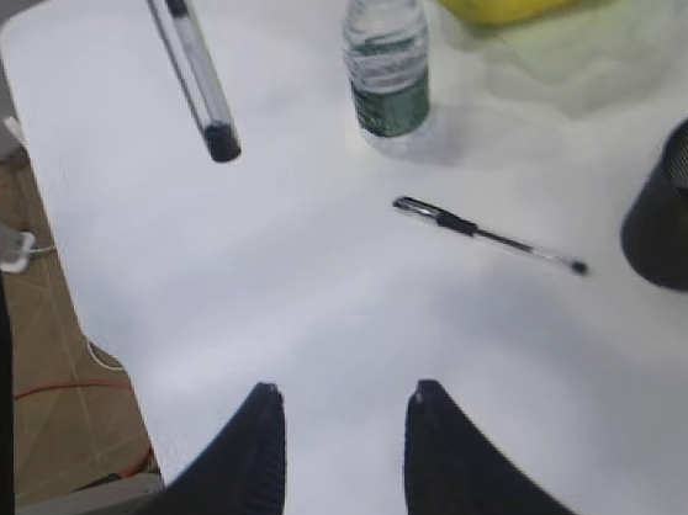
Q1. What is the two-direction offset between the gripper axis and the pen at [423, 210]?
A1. It's 7.1 cm to the right and 7.8 cm down in the gripper's frame.

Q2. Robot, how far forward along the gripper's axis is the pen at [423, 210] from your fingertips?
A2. Around 35.0 cm forward.

